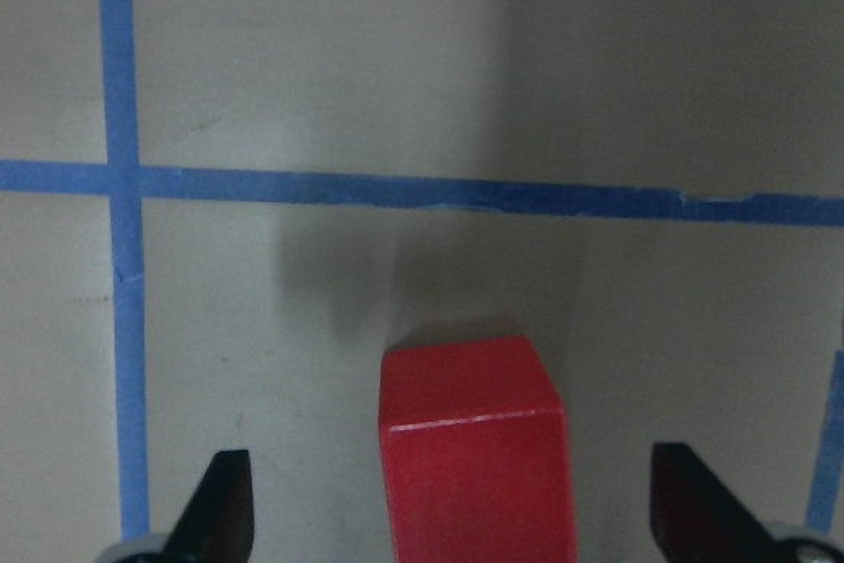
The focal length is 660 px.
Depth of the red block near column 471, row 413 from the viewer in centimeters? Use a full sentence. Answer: Seen from the camera, the red block near column 471, row 413 lies at a depth of 17.3 cm.
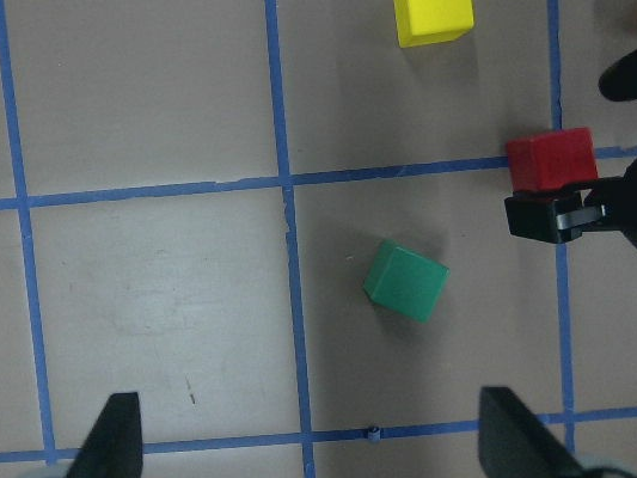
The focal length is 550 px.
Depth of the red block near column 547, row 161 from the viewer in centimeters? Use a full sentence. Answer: Seen from the camera, the red block near column 547, row 161 lies at a depth of 43.9 cm.
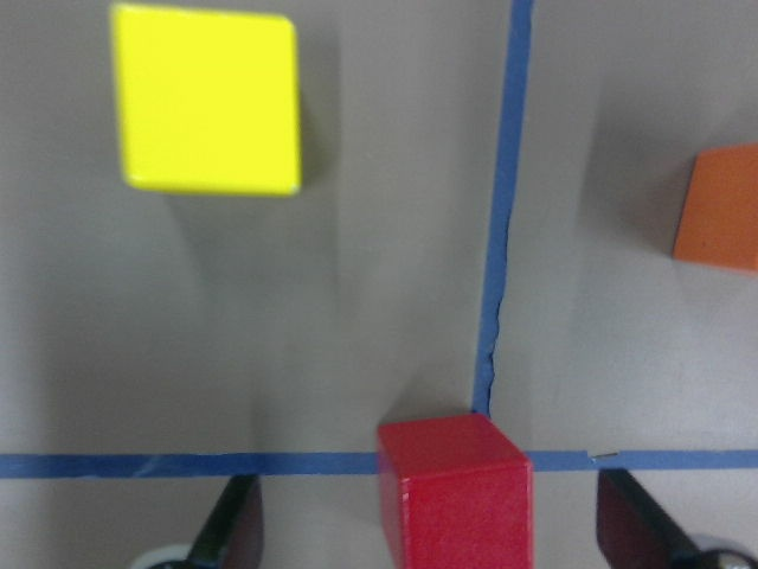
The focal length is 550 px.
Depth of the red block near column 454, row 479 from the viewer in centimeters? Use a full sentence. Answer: Seen from the camera, the red block near column 454, row 479 lies at a depth of 19.0 cm.
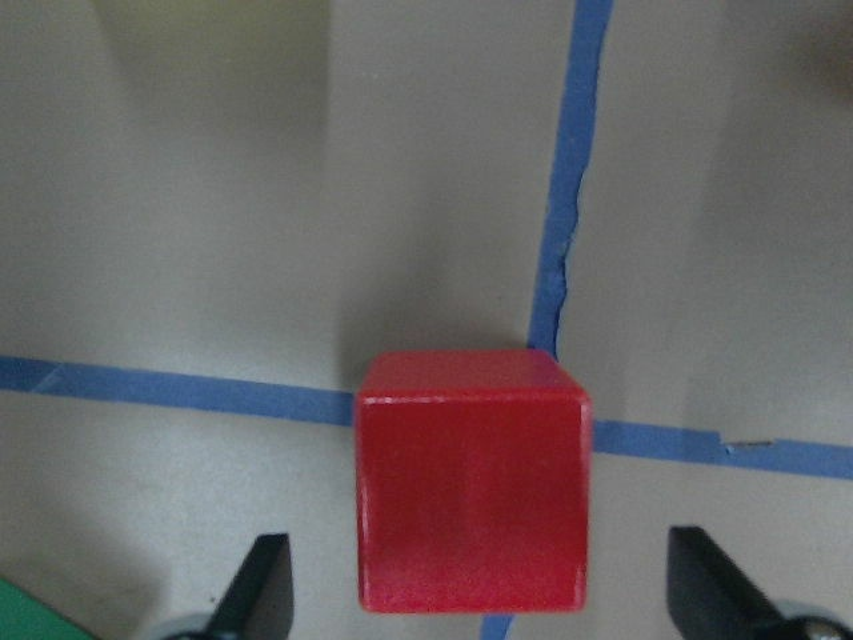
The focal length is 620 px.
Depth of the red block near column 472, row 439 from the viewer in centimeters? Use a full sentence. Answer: Seen from the camera, the red block near column 472, row 439 lies at a depth of 12.7 cm.
